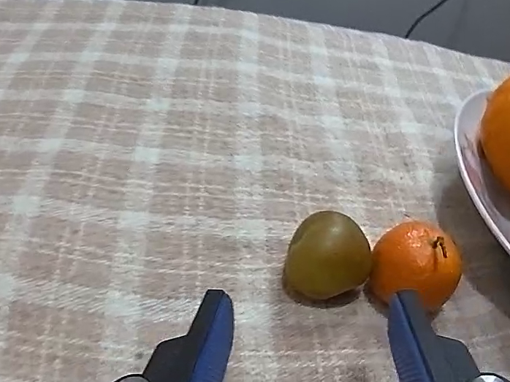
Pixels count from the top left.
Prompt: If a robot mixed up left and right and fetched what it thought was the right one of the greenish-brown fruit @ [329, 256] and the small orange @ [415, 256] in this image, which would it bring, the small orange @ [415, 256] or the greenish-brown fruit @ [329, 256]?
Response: The greenish-brown fruit

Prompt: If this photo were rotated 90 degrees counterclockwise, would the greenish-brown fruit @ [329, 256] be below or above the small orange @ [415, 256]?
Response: Below

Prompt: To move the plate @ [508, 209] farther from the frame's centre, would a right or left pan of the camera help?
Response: Left

